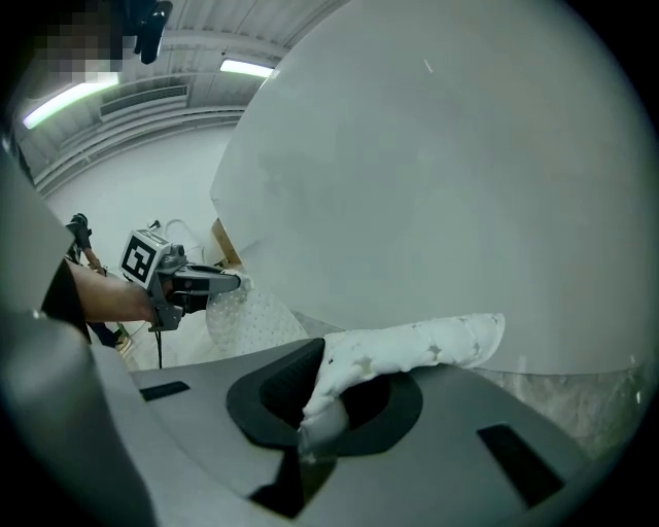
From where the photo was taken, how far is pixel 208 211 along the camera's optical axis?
7.495ft

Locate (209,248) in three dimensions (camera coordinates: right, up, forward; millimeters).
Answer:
(-2013, 163, 2336)

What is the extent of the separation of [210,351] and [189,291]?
518 millimetres

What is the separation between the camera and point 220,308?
23.7cm

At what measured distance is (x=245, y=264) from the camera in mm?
677

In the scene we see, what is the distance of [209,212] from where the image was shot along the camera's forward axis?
7.548 ft

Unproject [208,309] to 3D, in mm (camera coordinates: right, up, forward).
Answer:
(-208, -91, 231)

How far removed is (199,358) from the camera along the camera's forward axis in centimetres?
46.1

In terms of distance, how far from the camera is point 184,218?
200.6cm

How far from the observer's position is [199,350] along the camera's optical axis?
0.508 m

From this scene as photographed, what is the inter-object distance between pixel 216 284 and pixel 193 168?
10.552 ft

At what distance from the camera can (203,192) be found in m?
2.191

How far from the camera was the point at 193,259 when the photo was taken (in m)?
1.546

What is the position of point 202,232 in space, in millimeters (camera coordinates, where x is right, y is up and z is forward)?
(-2102, 440, 2233)

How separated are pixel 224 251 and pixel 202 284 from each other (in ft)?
8.684
